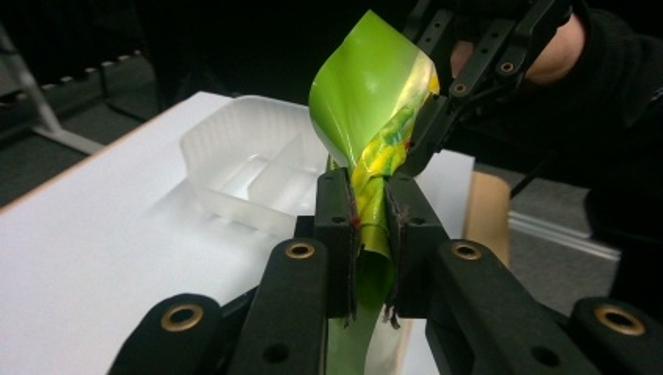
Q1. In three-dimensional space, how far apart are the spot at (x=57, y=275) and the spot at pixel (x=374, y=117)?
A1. About 0.376 meters.

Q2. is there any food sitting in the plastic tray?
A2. no, the part of the tray we can see looks empty.

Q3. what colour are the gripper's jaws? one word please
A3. black

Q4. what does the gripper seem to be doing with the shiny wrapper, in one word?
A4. holding

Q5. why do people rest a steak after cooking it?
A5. to keep the juices in

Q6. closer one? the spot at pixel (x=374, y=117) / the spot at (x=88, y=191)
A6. The spot at pixel (x=374, y=117) sits closer.

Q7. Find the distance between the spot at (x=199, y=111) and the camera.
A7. Depth: 0.587 meters.

